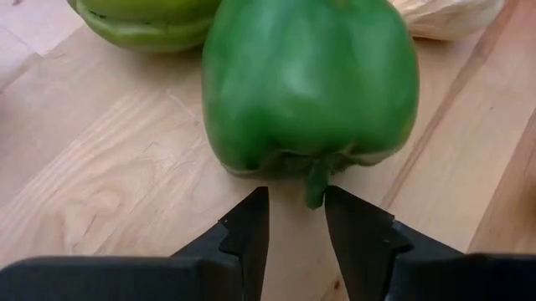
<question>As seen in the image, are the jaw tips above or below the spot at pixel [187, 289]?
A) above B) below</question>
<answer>A</answer>
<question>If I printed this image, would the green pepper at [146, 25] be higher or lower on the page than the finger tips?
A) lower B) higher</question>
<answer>B</answer>
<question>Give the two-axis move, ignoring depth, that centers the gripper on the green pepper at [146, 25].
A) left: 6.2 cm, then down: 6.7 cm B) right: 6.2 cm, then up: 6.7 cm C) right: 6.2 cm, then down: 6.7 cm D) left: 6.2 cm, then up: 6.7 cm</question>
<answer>D</answer>
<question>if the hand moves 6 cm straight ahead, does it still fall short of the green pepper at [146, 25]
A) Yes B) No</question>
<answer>B</answer>
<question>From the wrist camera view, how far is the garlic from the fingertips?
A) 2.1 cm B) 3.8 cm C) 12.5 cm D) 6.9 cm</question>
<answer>C</answer>
